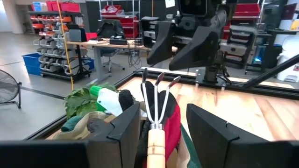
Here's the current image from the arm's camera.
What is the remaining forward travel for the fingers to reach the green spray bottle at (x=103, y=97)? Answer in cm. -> 10.1
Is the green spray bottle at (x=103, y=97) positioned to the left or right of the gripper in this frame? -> left
